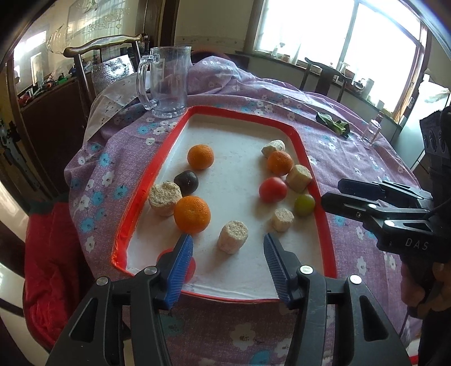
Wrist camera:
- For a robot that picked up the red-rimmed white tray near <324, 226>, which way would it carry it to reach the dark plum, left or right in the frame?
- left
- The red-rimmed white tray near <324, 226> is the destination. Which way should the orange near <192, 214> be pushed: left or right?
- right
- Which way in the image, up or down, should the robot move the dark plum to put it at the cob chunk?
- down
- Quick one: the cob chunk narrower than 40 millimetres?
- yes
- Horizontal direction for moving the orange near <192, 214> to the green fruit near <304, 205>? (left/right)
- right
